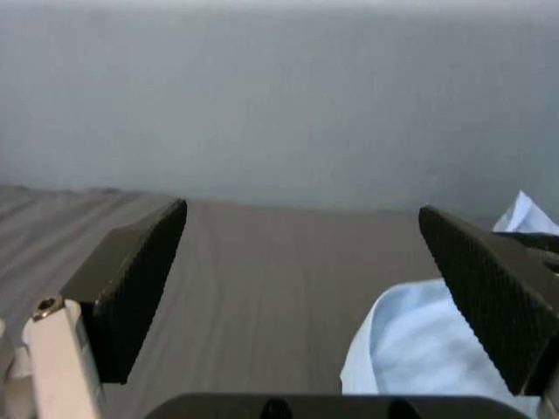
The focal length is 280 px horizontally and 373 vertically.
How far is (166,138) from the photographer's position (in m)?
0.68

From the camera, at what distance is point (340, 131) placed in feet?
2.14

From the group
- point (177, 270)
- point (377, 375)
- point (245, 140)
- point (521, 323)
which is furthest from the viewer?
point (245, 140)

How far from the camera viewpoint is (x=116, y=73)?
63.0 centimetres

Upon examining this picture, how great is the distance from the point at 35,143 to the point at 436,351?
0.90 m

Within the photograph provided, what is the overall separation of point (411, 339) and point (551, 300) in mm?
292

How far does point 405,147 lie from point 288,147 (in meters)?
0.27

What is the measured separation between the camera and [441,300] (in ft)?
1.17

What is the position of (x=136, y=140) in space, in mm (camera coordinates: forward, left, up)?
(679, 337, 128)

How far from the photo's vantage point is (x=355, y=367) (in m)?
0.30

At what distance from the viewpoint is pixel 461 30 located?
572 mm

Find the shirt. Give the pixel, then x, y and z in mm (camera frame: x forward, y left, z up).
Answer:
(410, 350), at (322, -153, -120)

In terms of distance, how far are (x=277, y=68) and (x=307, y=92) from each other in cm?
7.6

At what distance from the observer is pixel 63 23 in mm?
601

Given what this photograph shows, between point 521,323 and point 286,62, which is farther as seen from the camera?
point 286,62

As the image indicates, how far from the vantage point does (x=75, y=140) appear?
68.6 cm

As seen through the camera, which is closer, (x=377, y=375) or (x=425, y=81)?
(x=377, y=375)

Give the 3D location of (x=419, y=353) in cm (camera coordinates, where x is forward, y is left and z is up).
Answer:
(31.8, -16.2, -12.2)
